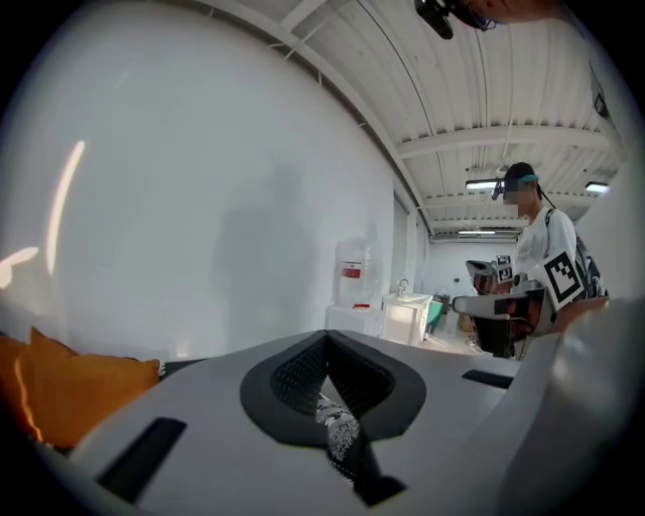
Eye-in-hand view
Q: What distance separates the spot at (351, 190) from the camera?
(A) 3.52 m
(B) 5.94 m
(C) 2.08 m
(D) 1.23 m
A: D
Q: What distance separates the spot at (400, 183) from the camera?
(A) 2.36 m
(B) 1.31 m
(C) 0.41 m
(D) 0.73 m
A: A
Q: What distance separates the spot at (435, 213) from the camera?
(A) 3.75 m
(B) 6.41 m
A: A
